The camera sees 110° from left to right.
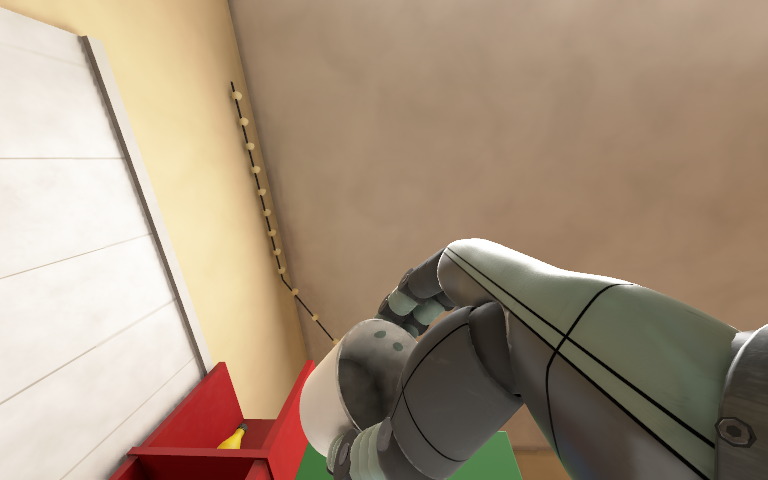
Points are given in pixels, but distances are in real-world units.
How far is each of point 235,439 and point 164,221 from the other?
0.869m

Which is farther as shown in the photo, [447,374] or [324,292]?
[324,292]

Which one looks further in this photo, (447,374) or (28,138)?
(28,138)

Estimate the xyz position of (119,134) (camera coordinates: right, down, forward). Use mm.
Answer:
(-853, -340, 875)

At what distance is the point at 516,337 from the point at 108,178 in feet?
3.929

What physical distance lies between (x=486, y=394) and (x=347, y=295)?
78.32 inches

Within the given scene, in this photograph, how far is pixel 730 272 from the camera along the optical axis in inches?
66.70

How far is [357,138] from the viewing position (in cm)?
168.2

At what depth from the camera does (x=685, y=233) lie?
1.654 m

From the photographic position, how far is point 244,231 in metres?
1.532

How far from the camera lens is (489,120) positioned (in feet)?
5.185

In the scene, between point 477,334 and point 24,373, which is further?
point 24,373

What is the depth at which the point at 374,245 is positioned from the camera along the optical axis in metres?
1.876

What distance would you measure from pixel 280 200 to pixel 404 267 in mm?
967

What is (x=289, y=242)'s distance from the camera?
1933 mm

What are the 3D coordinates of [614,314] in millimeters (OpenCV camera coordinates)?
(51, 17, 60)

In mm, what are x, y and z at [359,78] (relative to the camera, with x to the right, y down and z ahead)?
(-143, -942, 1584)

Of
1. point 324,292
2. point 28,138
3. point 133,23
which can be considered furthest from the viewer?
point 324,292

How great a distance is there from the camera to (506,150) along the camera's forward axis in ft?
5.308

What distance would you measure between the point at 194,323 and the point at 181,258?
10.63 inches

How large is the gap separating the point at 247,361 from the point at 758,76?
3.064 m

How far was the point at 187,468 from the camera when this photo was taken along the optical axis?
81.6cm

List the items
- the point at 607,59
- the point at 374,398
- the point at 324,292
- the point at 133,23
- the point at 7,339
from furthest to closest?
the point at 324,292 → the point at 607,59 → the point at 133,23 → the point at 7,339 → the point at 374,398
